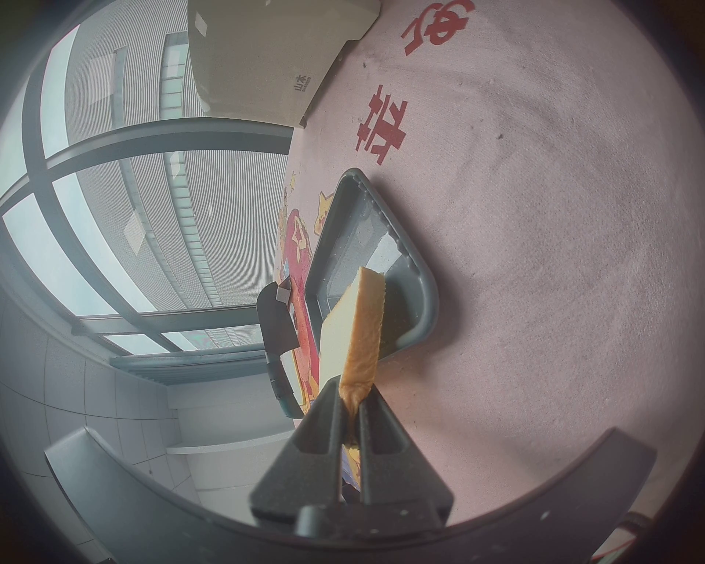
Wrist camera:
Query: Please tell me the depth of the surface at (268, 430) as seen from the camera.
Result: 2640 mm.
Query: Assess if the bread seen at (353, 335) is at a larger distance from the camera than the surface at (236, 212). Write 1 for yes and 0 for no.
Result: 0
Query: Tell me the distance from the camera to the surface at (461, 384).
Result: 64 mm.
